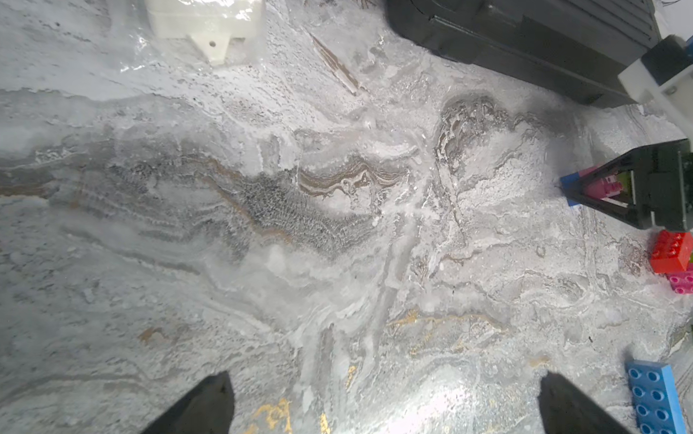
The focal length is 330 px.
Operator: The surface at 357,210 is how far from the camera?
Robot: 22.4 cm
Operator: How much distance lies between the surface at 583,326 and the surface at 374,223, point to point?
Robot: 24.1 cm
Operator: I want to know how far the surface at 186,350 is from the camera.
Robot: 17.4 cm
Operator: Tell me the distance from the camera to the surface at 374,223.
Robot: 22.7 cm
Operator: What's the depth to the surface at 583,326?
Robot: 29.4 cm
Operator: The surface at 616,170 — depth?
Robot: 28.8 cm
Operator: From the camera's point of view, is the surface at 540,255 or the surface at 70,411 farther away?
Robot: the surface at 540,255
